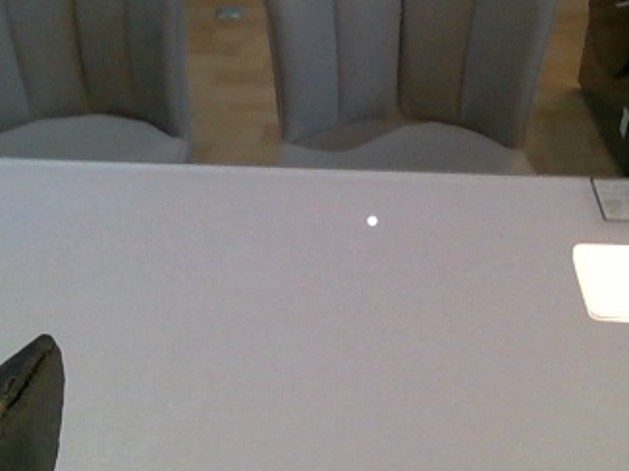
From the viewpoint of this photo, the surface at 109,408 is 553mm away.
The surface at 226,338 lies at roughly 615mm from the camera.
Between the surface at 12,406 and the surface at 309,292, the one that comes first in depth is the surface at 12,406.
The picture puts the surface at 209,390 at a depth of 567mm.
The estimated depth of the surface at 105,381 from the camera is 575mm.
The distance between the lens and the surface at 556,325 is 624mm.
